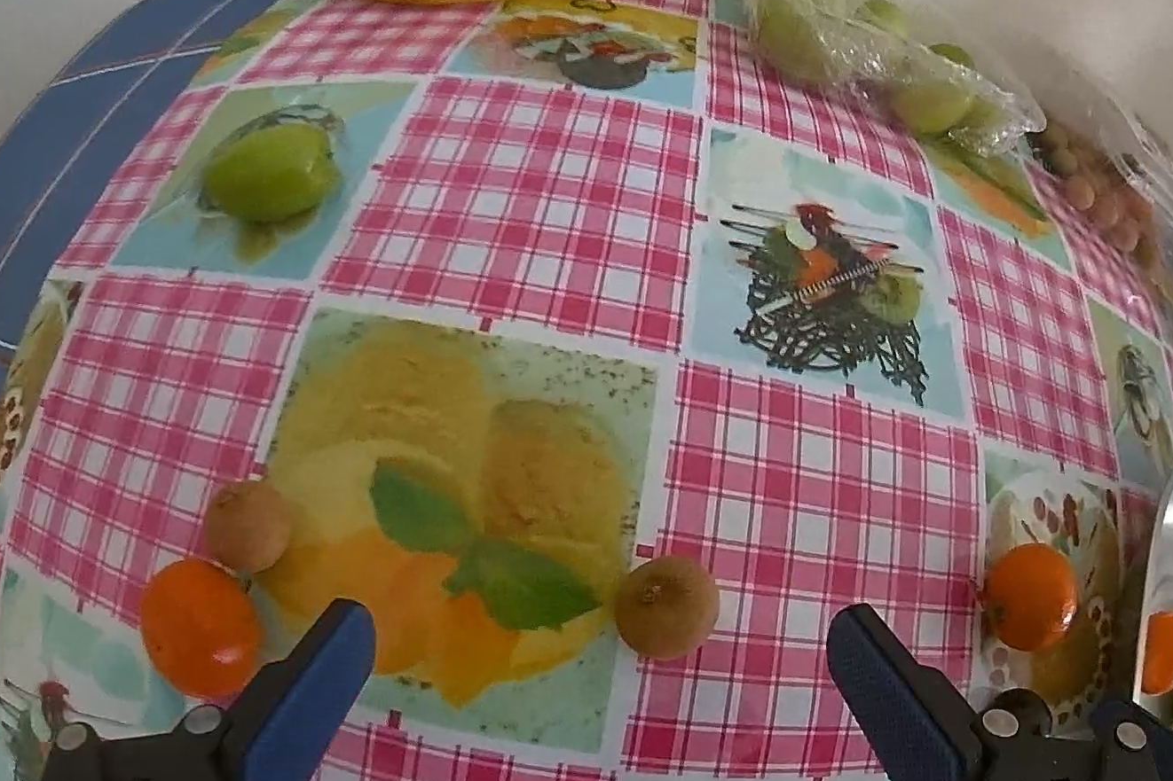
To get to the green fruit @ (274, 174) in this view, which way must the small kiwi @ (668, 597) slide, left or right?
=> left
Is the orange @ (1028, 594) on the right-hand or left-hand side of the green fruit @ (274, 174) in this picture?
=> right
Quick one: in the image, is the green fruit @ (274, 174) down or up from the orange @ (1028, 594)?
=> up
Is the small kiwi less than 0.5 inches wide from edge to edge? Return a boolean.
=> False
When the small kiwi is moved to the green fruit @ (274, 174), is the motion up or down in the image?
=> up
